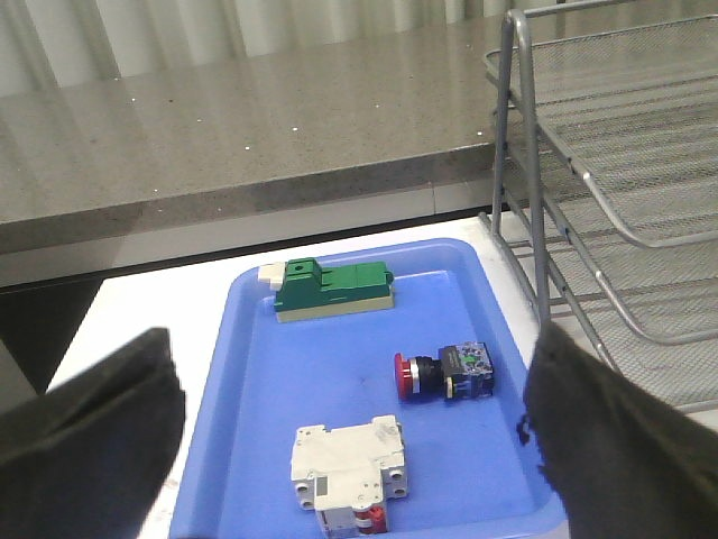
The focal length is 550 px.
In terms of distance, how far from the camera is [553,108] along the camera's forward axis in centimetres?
51.6

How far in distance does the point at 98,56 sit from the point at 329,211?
82.3cm

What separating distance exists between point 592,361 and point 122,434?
0.243 ft

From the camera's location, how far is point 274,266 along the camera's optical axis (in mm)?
555

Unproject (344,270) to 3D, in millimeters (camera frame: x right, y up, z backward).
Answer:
(-15, -26, -563)

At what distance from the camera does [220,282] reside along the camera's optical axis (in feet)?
2.101

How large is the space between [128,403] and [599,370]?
0.239 feet

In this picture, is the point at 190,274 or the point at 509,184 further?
the point at 190,274

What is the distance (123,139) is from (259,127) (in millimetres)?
214

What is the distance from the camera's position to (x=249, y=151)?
71.8cm

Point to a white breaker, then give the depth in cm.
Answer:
[346, 459], 37.0 cm

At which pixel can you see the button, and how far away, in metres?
[441,372], 0.440 metres

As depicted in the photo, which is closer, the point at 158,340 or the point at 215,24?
the point at 158,340

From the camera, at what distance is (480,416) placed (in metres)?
0.427

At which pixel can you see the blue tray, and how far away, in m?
(257, 382), 0.494 m

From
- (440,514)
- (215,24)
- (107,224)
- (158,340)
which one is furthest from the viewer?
(215,24)

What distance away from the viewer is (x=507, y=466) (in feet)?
1.270

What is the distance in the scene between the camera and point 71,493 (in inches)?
2.88

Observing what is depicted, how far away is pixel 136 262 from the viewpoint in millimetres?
685

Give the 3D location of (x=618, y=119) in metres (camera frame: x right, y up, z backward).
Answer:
(0.224, 0.108, -0.480)
